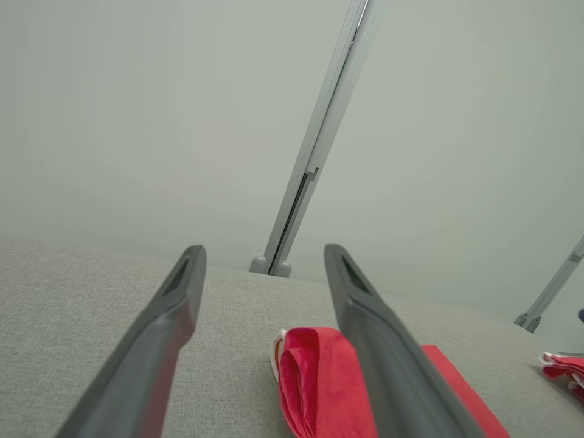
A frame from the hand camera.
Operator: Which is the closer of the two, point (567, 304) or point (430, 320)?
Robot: point (430, 320)
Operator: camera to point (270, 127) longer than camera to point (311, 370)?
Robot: yep
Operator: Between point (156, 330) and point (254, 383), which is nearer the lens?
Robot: point (156, 330)
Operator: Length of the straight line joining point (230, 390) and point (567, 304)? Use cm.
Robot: 141 cm
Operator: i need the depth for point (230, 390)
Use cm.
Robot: 24 cm
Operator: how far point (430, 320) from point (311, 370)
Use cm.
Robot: 36 cm
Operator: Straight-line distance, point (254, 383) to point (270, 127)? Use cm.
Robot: 55 cm
